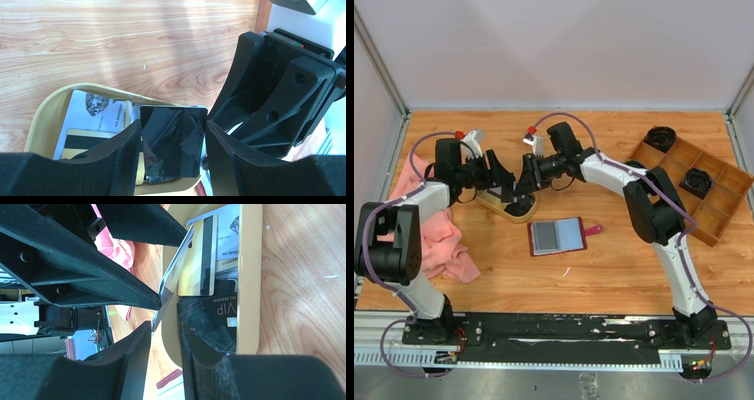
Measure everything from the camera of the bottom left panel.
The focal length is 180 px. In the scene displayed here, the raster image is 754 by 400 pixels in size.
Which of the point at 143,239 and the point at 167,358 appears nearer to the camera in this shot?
the point at 143,239

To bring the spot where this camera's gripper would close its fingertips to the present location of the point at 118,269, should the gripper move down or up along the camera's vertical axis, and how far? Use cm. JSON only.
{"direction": "up", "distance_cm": 3.6}

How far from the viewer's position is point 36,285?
10.9 centimetres

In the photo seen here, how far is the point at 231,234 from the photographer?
6.58 inches

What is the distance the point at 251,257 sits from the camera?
139 mm

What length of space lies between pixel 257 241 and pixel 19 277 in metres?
0.171

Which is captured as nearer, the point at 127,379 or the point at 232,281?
the point at 127,379

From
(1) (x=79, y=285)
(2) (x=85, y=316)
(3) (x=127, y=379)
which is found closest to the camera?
(3) (x=127, y=379)

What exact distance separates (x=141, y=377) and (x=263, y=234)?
157mm

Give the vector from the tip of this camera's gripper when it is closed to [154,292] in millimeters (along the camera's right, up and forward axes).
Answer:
(-4, 24, -46)

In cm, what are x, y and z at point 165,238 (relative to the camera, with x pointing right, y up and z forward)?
(-0.4, 4.9, 13.5)

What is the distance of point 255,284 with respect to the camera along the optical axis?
0.472 ft

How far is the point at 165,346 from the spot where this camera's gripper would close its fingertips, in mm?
63

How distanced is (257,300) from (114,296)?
115mm

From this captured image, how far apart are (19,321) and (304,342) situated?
45.8 centimetres

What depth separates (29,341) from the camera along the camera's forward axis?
11.264 ft

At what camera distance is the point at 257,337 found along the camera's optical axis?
151mm

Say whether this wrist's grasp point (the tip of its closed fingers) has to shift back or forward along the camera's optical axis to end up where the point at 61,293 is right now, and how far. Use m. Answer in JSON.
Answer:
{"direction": "back", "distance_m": 0.024}

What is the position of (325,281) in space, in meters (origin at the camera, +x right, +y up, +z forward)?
(0.111, 0.014, 0.126)

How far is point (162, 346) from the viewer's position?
0.280 m

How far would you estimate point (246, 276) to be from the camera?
0.135 metres

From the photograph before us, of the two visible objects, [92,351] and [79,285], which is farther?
[92,351]

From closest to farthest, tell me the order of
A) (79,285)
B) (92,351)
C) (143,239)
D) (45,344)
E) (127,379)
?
(127,379)
(79,285)
(143,239)
(92,351)
(45,344)

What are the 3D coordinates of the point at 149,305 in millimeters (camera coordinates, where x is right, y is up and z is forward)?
(-13, -3, 106)

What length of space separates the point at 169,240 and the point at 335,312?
5.08 inches

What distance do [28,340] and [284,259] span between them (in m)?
4.448

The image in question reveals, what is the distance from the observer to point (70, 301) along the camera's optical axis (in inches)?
4.81
